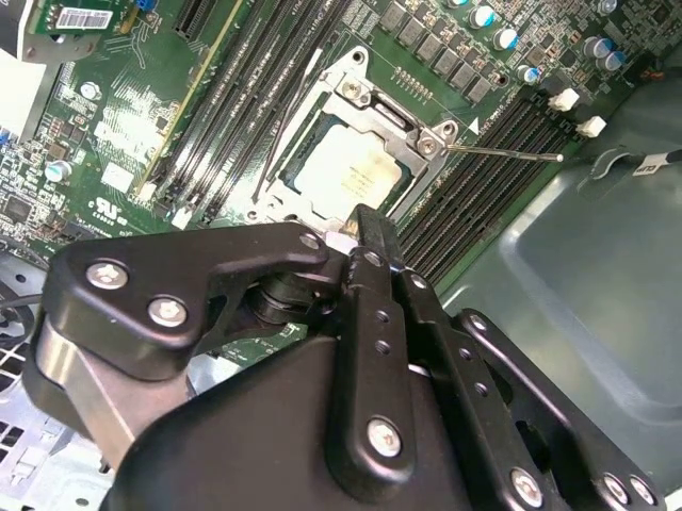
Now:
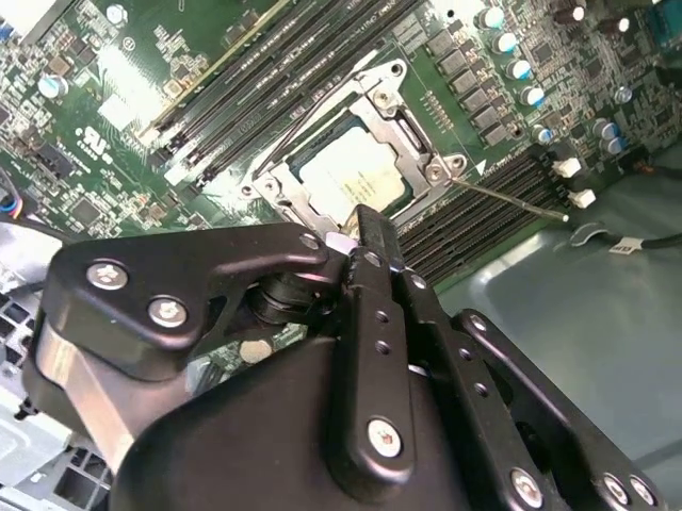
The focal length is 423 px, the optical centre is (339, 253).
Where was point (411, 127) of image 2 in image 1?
[390, 108]
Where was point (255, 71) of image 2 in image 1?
[224, 102]
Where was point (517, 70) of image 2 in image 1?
[480, 18]
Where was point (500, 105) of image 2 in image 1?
[475, 59]
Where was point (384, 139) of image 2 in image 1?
[366, 129]
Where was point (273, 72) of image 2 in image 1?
[242, 98]
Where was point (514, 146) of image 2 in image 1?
[503, 95]
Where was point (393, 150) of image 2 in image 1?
[378, 136]
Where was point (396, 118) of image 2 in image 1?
[372, 104]
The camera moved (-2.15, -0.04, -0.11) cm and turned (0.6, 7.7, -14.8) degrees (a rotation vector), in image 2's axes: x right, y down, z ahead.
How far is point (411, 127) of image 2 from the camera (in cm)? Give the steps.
Match in image 1: (390, 108)
Lens distortion: small
Without the rotation = (390, 108) rotated by (-0.6, -7.7, 14.8) degrees = (368, 125)
Disparity in x = 368 − 411 = -43 px
Pixels from centre = 368 − 339 = 29 px
Depth = (focal length × move right − pixels from centre × move ahead) / disparity = (423 × (-2.15) − 29 × (-0.11)) / (-43) = (-909.45 − (-3.19)) / (-43) = -906.26 / (-43) = 21.1 cm
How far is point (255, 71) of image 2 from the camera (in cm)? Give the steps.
Match in image 1: (224, 102)
Lens distortion: small
Without the rotation = (224, 102) rotated by (-0.6, -7.7, 14.8) degrees = (206, 68)
Disparity in x = 206 − 255 = -49 px
Pixels from centre = 206 − 339 = -133 px
Depth = (focal length × move right − pixels from centre × move ahead) / disparity = (423 × (-2.15) − (-133) × (-0.11)) / (-49) = (-909.45 − 14.63) / (-49) = -924.08 / (-49) = 18.9 cm
